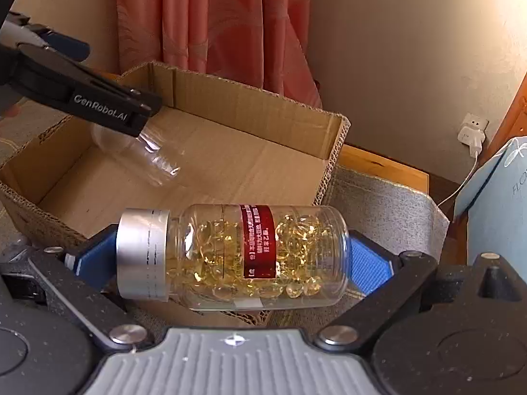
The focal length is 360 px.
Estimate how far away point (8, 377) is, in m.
0.04
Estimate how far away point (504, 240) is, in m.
0.60
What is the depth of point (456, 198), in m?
0.90
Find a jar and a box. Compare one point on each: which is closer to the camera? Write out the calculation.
Jar: at (213, 257), depth ≈ 11.6 cm
Box: at (250, 145), depth ≈ 41.3 cm
Comparison: 11.6 < 41.3
Answer: jar
